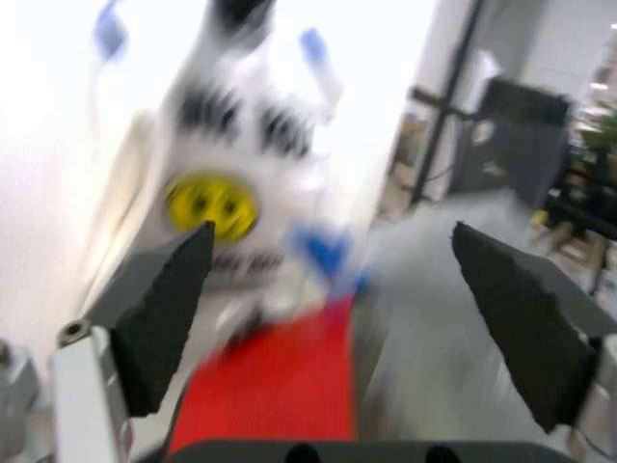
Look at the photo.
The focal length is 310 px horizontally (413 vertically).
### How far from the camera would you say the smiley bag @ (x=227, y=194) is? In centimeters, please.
38.7 cm.

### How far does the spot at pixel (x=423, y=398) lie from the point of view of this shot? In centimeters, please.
17.6 cm.

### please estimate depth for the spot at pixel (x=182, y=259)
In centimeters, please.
10.1 cm.

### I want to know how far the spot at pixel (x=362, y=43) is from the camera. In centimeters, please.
53.6 cm.

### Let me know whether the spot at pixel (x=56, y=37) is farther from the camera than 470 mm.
Nope.

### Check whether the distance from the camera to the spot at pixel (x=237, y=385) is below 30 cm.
Yep.

